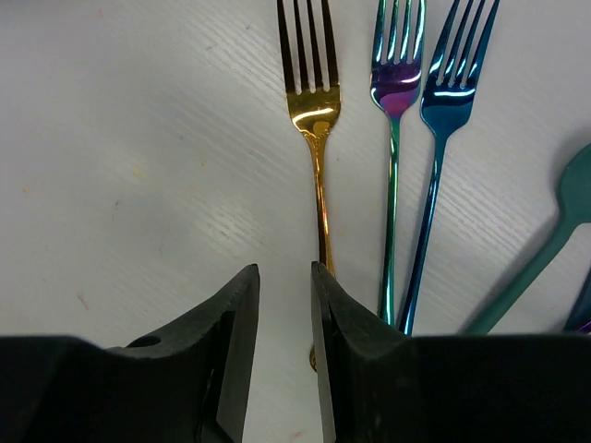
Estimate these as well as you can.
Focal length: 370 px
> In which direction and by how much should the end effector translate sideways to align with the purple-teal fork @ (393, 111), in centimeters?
Maybe 5.2 centimeters right.
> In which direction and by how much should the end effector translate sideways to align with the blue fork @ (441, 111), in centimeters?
Maybe 7.4 centimeters right.
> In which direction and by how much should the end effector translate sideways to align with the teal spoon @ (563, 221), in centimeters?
Maybe 13.3 centimeters right.
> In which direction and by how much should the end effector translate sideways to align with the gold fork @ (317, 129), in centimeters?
Maybe 1.5 centimeters right.
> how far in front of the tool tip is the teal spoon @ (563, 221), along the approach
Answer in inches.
The teal spoon @ (563, 221) is 1.2 inches ahead.
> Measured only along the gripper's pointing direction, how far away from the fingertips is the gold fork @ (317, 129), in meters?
Approximately 0.071 meters.
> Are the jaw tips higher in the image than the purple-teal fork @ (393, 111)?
No.
